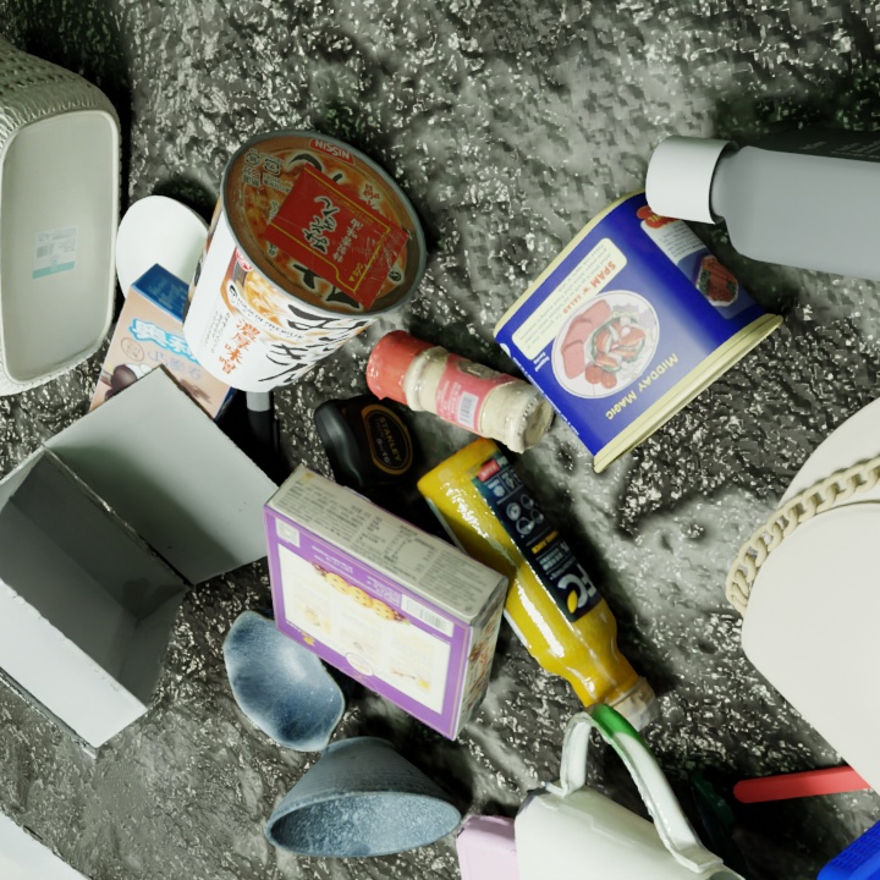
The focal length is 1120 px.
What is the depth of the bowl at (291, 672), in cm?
80.6
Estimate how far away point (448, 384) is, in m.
0.625
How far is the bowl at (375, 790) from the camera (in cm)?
79.3
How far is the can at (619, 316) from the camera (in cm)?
56.3
